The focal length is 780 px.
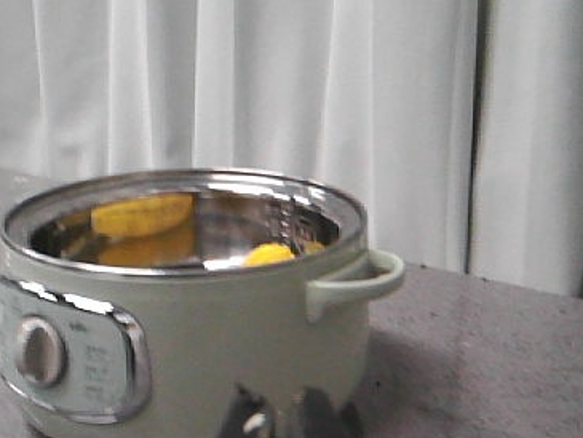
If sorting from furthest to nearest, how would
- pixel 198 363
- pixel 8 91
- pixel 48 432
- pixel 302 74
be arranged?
1. pixel 8 91
2. pixel 302 74
3. pixel 48 432
4. pixel 198 363

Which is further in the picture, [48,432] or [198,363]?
[48,432]

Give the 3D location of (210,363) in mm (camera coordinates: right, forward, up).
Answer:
(-44, 420, -78)

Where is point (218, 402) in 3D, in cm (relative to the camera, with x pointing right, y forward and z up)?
(-4.0, 42.8, -10.1)

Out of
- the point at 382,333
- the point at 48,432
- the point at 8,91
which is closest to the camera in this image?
the point at 48,432

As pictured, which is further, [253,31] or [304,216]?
[253,31]

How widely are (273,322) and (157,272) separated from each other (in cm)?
6.9

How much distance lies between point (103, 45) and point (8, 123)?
0.223 meters

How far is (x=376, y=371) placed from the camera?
0.588 meters

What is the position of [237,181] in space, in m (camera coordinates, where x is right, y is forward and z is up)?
(-0.043, 0.612, 0.029)

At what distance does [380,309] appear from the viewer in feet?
2.275

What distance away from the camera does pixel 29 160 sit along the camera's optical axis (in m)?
1.177

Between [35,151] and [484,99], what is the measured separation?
2.303ft

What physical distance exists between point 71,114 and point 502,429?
2.619 feet

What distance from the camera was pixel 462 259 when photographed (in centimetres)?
78.9

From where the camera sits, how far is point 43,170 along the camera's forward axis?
1165 mm

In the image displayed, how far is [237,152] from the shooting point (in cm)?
93.2

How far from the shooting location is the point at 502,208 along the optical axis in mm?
755

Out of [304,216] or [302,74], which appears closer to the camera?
[304,216]

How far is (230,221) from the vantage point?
0.613 meters

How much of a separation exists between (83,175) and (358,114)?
1.569 feet

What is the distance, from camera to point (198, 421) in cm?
42.9

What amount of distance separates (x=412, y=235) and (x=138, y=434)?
17.50 inches
